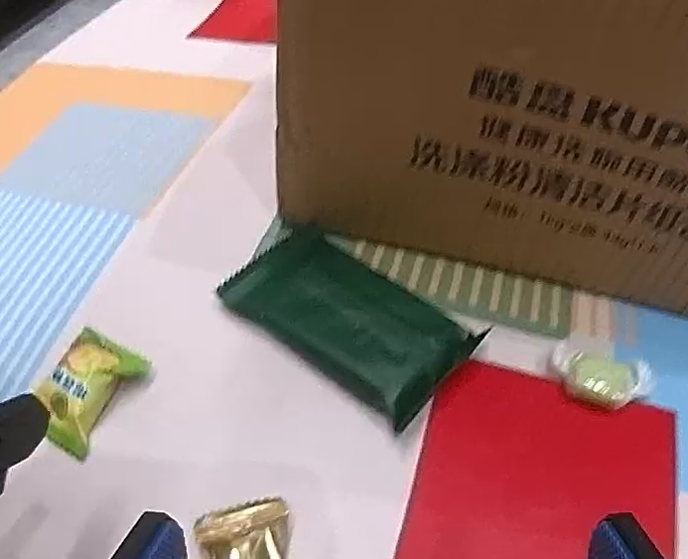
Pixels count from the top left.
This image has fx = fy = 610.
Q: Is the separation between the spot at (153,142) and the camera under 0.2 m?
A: no
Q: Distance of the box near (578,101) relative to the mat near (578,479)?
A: about 0.128 m
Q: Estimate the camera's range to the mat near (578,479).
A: about 0.193 m
